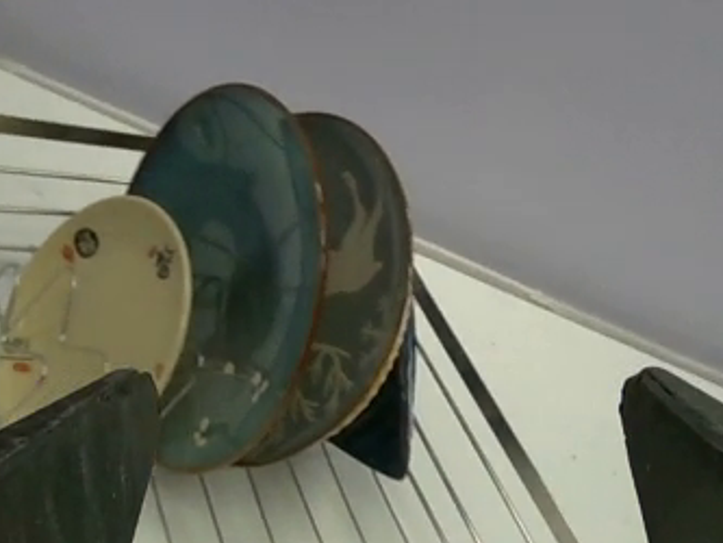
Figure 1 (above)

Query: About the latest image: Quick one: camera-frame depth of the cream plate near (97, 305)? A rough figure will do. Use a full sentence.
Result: The camera is separated from the cream plate near (97, 305) by 18 in.
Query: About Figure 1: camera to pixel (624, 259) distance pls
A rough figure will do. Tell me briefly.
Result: Pixel (624, 259) appears at a camera distance of 34 in.
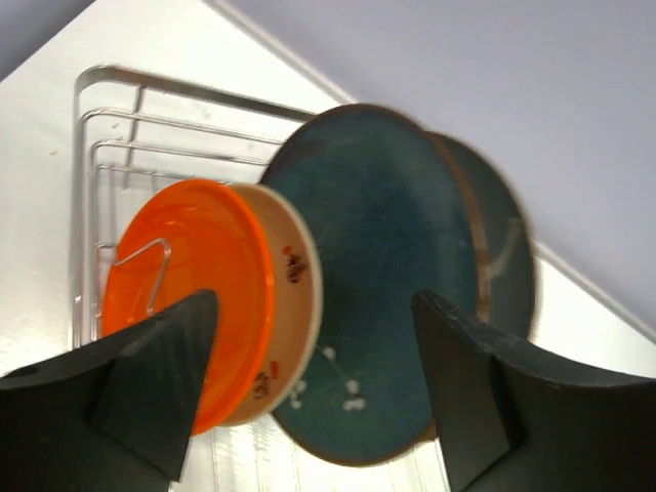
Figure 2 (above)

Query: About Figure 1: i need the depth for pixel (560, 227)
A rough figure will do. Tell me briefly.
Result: Pixel (560, 227) has a depth from the camera of 33 in.
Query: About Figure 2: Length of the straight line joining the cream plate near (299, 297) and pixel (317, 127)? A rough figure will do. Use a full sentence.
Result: The segment joining the cream plate near (299, 297) and pixel (317, 127) has a length of 4 in.
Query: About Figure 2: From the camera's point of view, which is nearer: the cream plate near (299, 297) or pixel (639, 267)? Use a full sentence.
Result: Comparing how far the cream plate near (299, 297) and pixel (639, 267) are from the camera, the nearer is the cream plate near (299, 297).
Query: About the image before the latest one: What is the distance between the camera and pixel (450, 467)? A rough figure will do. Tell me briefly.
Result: The distance from the camera to pixel (450, 467) is 24 in.
